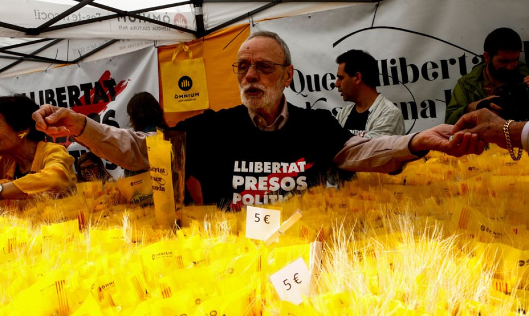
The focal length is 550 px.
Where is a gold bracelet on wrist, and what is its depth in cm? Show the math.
Pixel: (509, 141)
Opposite edges: (505, 122), (516, 160)
Apparent span = sqrt((516 - 505)^2 + (160 - 122)^2) = 40 px
Actual span: about 7.9 cm
Distance = focal length * actual span / apparent span = 550 * 7.9 / 40 = 108.6 cm
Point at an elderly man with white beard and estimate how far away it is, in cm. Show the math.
Pixel: (258, 137)
Opposite edges: (37, 124), (482, 144)
Apparent span = sqrt((482 - 37)^2 + (144 - 124)^2) = 445 px
Actual span: about 125.6 cm
Distance = focal length * actual span / apparent span = 550 * 125.6 / 445 = 155.2 cm
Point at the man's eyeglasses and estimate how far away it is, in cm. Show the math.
Pixel: (256, 67)
Opposite edges: (233, 67), (287, 65)
Apparent span = sqrt((287 - 233)^2 + (67 - 65)^2) = 54 px
Actual span: about 15.9 cm
Distance = focal length * actual span / apparent span = 550 * 15.9 / 54 = 161.9 cm
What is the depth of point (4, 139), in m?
1.828
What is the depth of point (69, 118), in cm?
132.7
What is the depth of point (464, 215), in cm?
96.1
